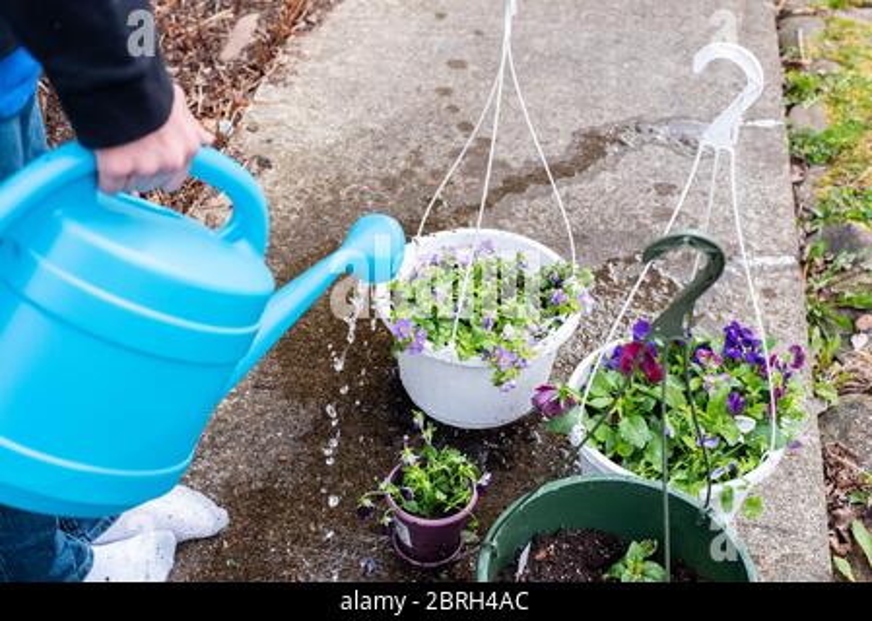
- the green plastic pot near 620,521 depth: 1.35 m.
